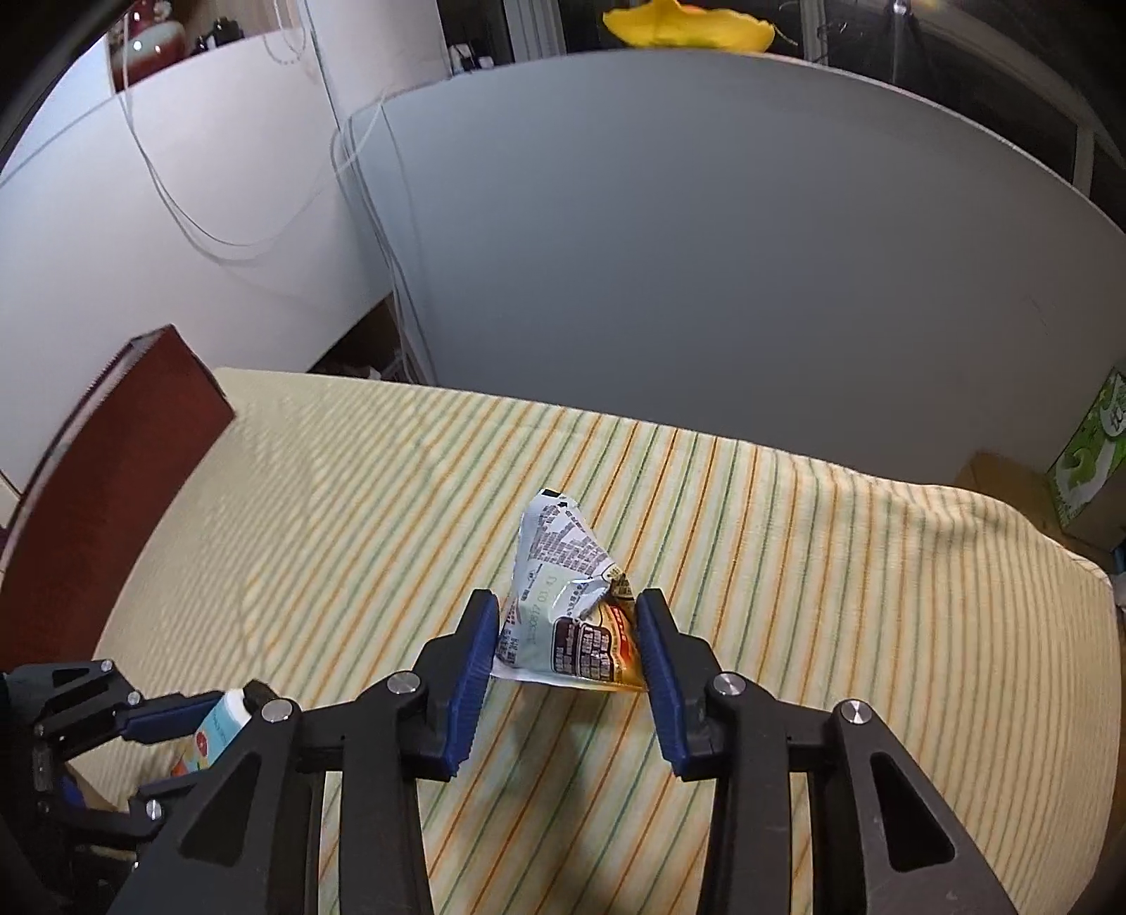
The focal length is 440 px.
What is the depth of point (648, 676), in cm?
9.1
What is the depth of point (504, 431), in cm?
20.0
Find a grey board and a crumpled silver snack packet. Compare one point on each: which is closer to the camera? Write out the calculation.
Grey board: at (704, 246), depth ≈ 41.8 cm
Crumpled silver snack packet: at (564, 599), depth ≈ 10.8 cm
Compare the depths: 10.8 < 41.8
Answer: crumpled silver snack packet
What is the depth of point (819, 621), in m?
0.12
